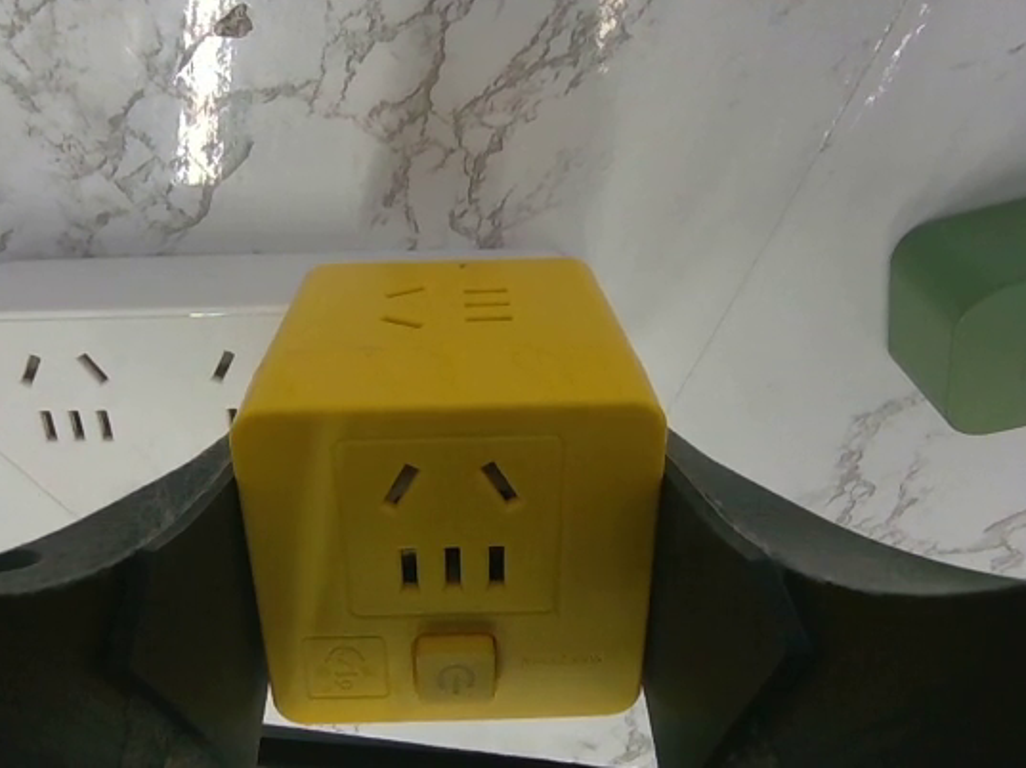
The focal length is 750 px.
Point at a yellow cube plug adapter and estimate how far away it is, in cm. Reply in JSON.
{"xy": [448, 438], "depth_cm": 9.9}
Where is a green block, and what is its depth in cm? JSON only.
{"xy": [983, 333], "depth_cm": 16.1}
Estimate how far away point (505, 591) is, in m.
0.111
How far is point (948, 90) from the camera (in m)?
0.159
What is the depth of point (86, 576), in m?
0.066
